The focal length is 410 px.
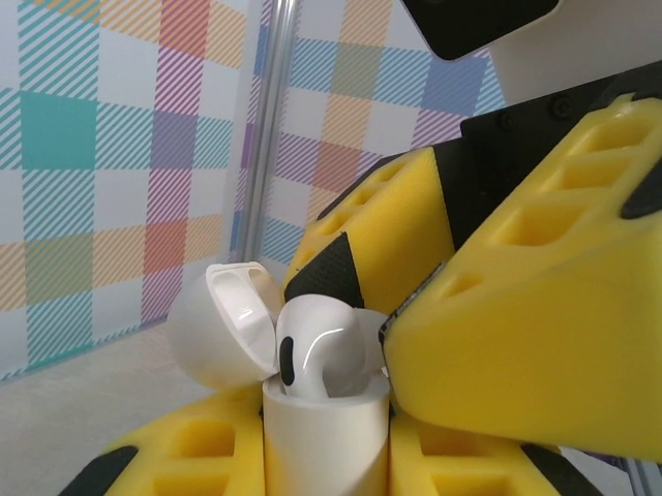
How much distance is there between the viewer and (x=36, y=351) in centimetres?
54.4

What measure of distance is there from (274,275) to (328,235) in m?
0.79

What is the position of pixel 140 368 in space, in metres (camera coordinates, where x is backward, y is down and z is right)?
(-0.564, 0.166, -0.258)

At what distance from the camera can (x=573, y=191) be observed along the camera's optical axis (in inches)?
2.30

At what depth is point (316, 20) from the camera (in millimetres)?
740

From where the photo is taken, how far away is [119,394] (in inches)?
20.00

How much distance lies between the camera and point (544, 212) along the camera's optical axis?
0.197 ft

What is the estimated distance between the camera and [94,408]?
1.567 ft

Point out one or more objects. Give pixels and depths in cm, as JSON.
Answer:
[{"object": "white charging case", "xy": [327, 434], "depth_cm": 5.7}]

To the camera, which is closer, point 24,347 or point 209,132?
point 24,347

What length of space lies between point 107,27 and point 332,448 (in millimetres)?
603

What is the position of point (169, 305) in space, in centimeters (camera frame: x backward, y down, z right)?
(-74.2, 10.3, -28.6)

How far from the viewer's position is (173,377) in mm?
558

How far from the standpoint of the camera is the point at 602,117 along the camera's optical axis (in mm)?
72

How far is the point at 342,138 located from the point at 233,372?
0.73 meters

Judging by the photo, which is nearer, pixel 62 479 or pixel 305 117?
pixel 62 479

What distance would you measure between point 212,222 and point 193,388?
1.111ft
